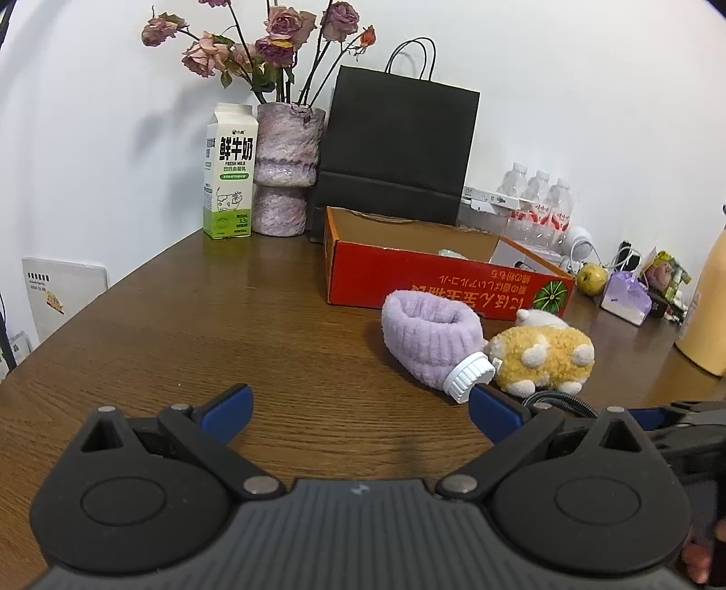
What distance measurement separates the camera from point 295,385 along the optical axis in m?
0.24

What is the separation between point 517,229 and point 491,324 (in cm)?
37.3

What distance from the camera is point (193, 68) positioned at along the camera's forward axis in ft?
1.22

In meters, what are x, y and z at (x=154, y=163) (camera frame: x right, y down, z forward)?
(-0.471, -0.319, 0.621)

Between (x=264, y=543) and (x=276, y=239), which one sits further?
(x=276, y=239)

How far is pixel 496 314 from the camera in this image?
0.40 meters

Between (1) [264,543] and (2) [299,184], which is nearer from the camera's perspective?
(1) [264,543]

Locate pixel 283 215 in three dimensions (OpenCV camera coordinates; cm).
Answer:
(-13.9, -15.5, 58.1)

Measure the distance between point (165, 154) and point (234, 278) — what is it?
47.2cm

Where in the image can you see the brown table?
(190, 317)

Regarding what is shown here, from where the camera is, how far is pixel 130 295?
1.013 feet

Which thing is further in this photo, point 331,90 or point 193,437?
point 331,90

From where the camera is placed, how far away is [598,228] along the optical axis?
0.71 m

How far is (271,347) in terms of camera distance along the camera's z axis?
277mm

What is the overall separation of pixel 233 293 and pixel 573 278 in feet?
1.42

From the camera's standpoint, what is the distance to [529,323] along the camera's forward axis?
0.30m

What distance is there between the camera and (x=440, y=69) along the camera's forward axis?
0.57 meters

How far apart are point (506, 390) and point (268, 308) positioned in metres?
0.24
